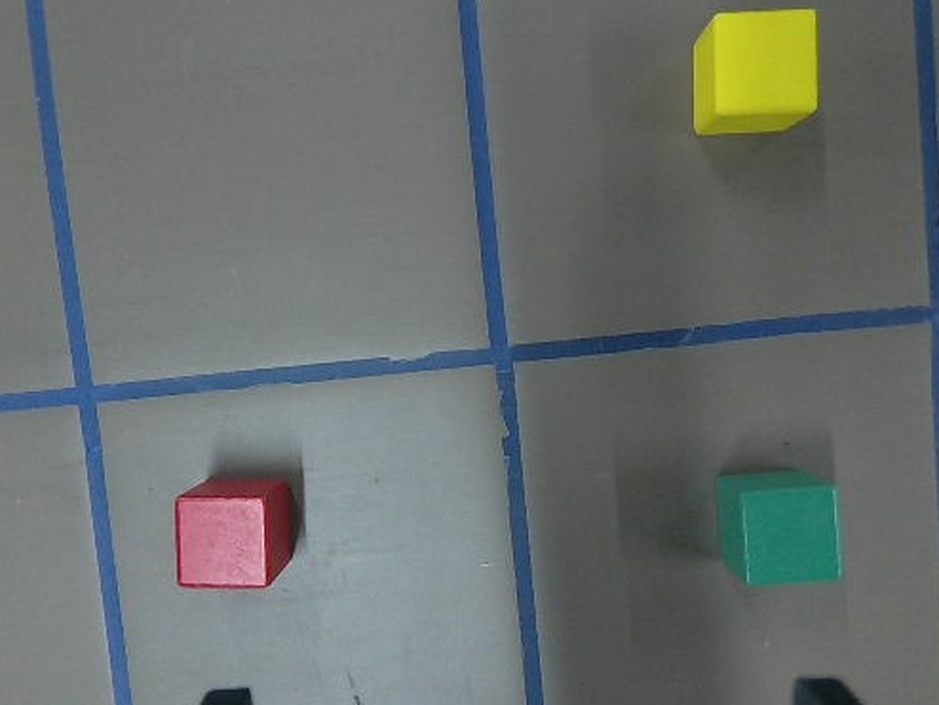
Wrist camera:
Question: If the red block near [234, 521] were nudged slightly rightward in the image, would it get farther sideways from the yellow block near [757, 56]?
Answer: no

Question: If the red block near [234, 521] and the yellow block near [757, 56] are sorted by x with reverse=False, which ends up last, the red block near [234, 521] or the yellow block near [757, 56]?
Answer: the yellow block

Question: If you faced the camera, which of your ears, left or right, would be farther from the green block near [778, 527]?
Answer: right

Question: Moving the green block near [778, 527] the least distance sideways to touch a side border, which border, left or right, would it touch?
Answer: right

